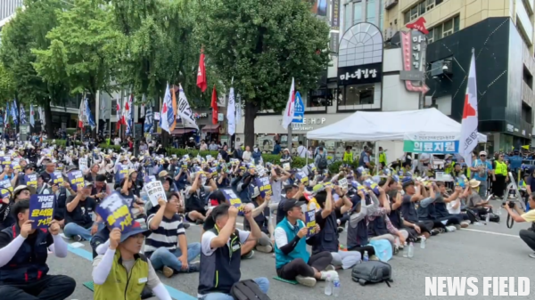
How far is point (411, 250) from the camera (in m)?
7.80
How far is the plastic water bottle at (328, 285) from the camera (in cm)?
570.3
